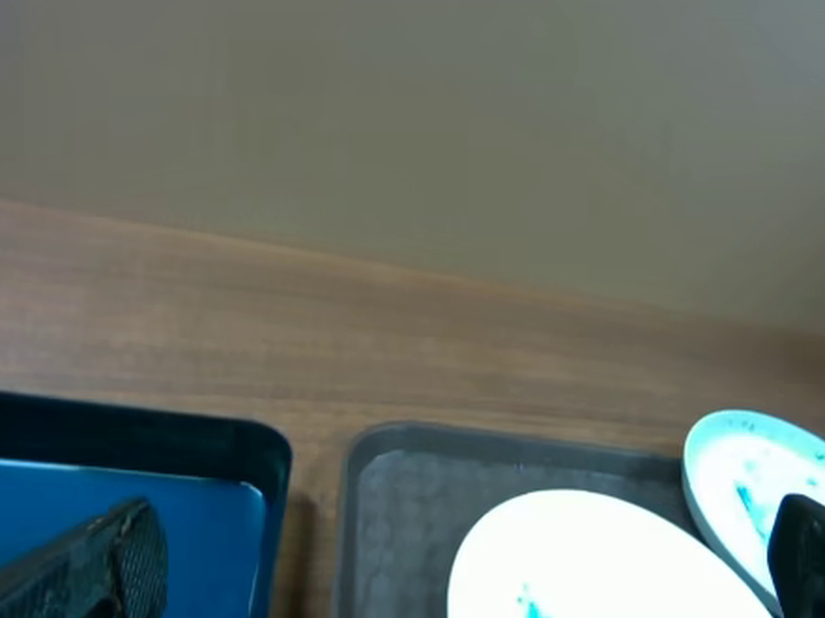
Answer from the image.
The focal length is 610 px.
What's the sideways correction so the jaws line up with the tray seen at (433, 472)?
2.3 cm left.

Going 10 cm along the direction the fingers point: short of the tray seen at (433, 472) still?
Yes.

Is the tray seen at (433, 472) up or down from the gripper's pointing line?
Down.

